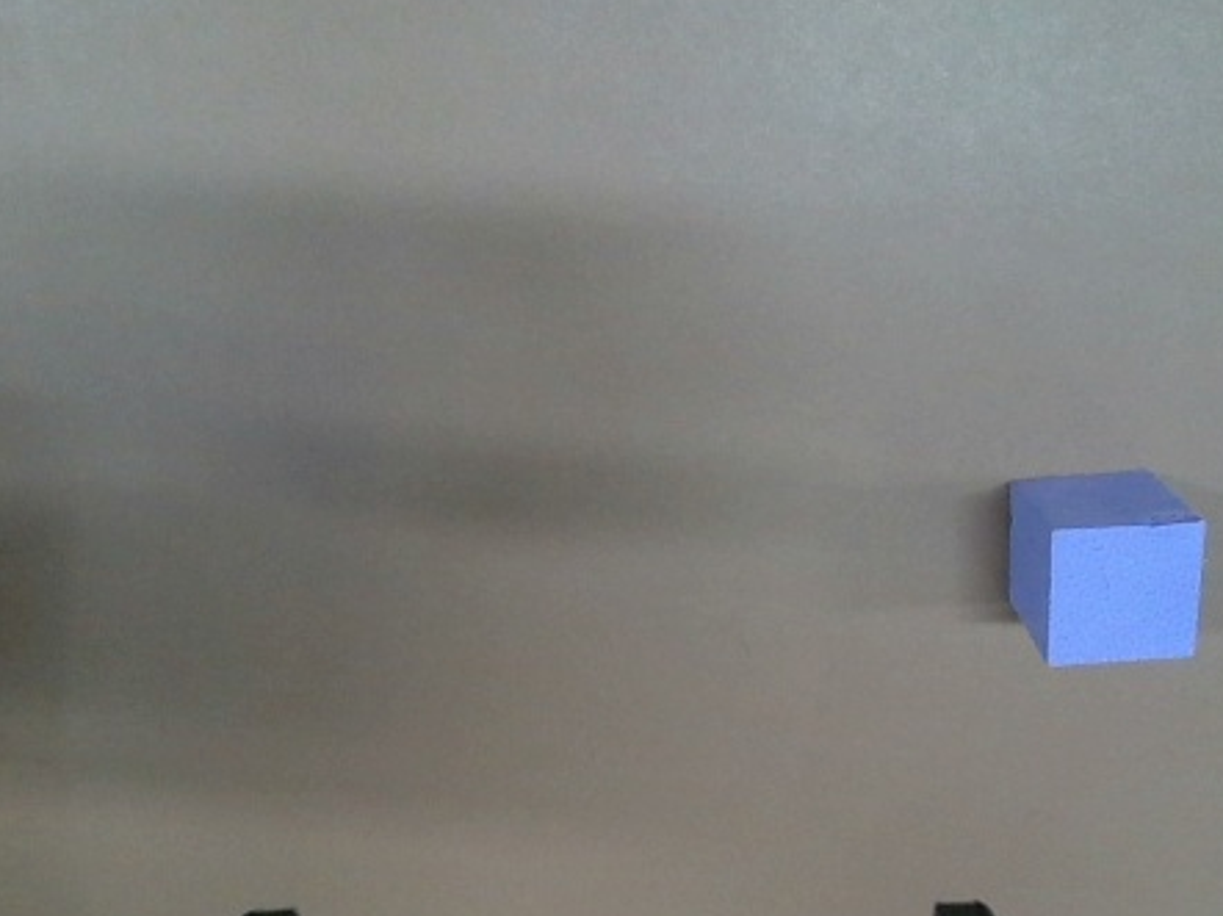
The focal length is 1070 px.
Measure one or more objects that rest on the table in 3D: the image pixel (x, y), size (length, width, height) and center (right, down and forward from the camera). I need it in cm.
- blue cube: [1105, 568], [6.5, 6.4, 5.9], [19.9, 4.2, 42.8] cm

